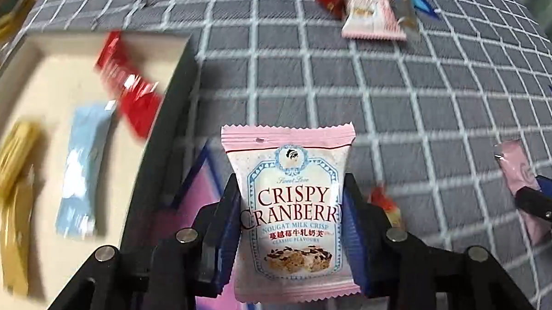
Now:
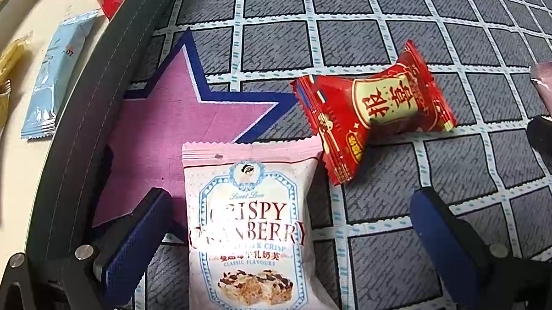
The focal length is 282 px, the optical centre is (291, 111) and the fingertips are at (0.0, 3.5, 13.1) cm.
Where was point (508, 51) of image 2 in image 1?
[481, 159]
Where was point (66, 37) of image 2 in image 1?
[87, 138]
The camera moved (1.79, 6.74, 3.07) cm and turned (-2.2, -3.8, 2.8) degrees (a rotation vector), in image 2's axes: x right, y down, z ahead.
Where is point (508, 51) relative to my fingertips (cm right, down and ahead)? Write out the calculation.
Same point in image 1: (481, 159)
Lens distortion: too large to triangulate
Depth by eye ≈ 15.4 cm
Right of the camera ≈ 15.5 cm
Down from the camera ≈ -4.3 cm
From the fingertips = (right, down, depth) − fingertips = (15.5, -4.3, 15.4) − (0.0, 3.5, 13.1) = (15.5, -7.8, 2.3) cm
Between the fingers? no
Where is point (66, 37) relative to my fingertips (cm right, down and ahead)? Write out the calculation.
Same point in image 1: (87, 138)
Lens distortion: too large to triangulate
Depth by eye ≈ 13.5 cm
Right of the camera ≈ -14.6 cm
Down from the camera ≈ -4.8 cm
From the fingertips = (right, down, depth) − fingertips = (-14.6, -4.8, 13.5) − (0.0, 3.5, 13.1) = (-14.6, -8.3, 0.4) cm
Between the fingers? no
